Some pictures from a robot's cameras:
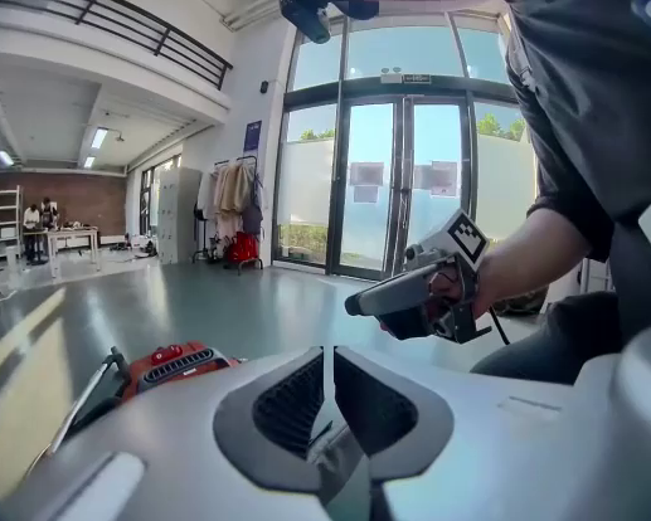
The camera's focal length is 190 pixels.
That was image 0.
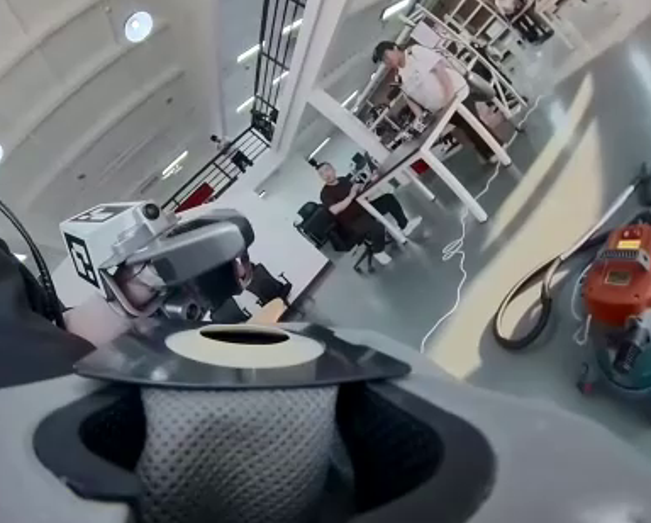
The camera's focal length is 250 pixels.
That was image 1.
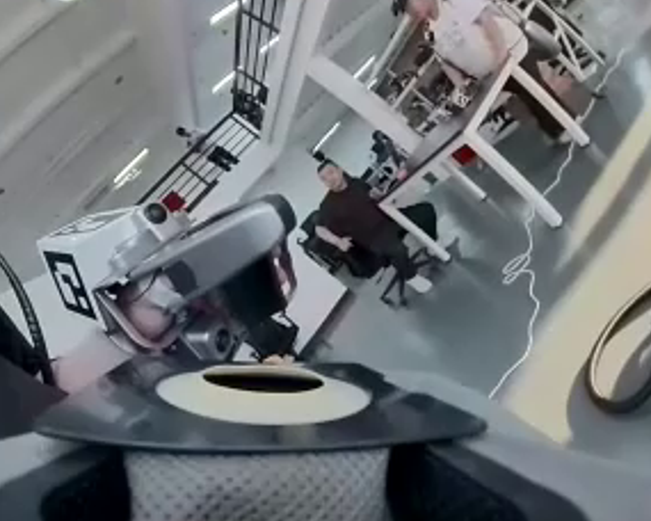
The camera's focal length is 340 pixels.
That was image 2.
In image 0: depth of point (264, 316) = 1.33 m
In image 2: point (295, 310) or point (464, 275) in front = point (464, 275)
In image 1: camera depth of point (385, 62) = 2.05 m
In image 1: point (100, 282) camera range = 0.18 m
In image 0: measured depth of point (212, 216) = 2.40 m
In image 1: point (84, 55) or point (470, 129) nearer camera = point (470, 129)
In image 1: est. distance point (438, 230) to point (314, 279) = 2.55 m
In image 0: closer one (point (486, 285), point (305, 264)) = point (486, 285)
